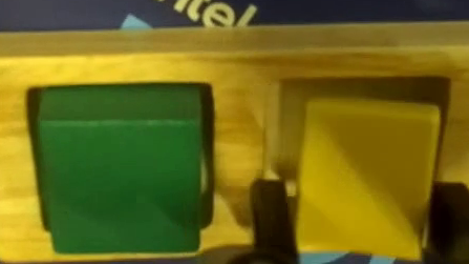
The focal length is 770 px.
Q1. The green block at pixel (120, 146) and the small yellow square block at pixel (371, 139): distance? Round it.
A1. 5 cm.

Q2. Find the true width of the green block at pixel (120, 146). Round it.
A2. 3 cm.

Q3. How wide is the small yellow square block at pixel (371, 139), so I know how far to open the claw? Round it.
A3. 3 cm.

